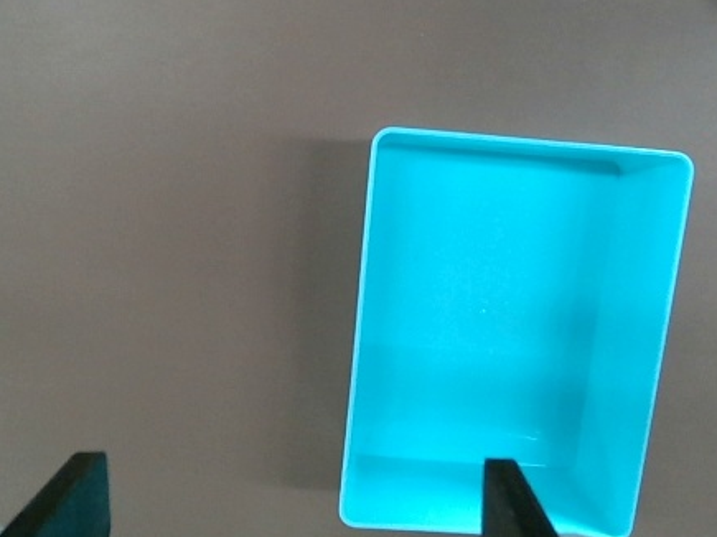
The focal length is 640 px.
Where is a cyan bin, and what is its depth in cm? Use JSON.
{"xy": [637, 335], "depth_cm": 53.5}
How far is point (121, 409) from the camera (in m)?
0.601
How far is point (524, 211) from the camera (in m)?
0.577
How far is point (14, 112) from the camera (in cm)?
55.7
